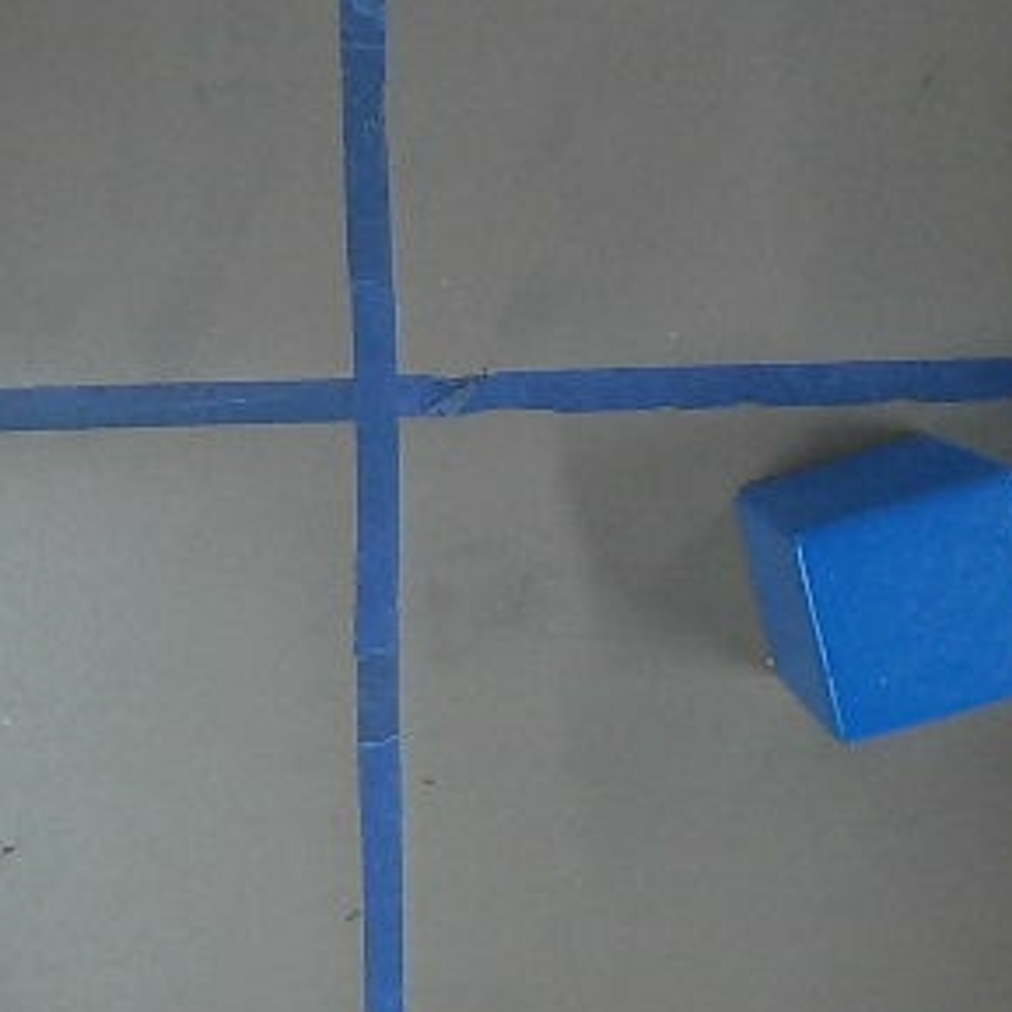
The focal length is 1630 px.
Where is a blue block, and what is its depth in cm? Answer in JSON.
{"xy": [894, 555], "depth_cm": 33.5}
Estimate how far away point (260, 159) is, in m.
0.360
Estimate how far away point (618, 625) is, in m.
0.391
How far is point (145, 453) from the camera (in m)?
0.377
